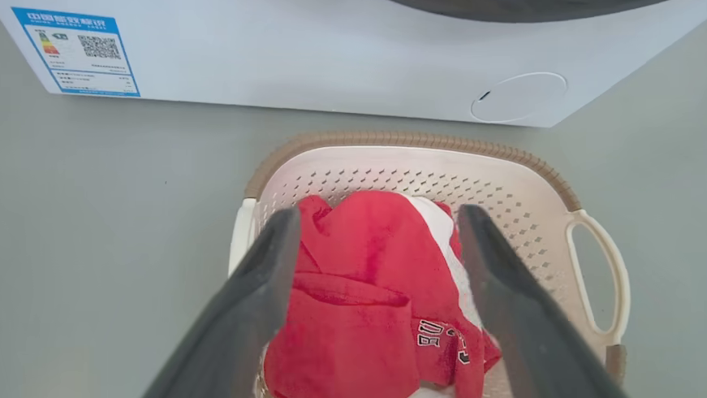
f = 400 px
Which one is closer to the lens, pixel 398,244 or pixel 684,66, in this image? Pixel 398,244
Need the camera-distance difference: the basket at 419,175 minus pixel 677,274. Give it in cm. -14.0 cm
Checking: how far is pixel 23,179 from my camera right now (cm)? 35.9 cm
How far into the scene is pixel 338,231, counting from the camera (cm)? 33.2 cm
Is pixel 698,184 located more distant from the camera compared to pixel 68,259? Yes
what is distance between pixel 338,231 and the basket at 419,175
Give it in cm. 9.3 cm
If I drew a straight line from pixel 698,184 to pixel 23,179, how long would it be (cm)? 86.1 cm
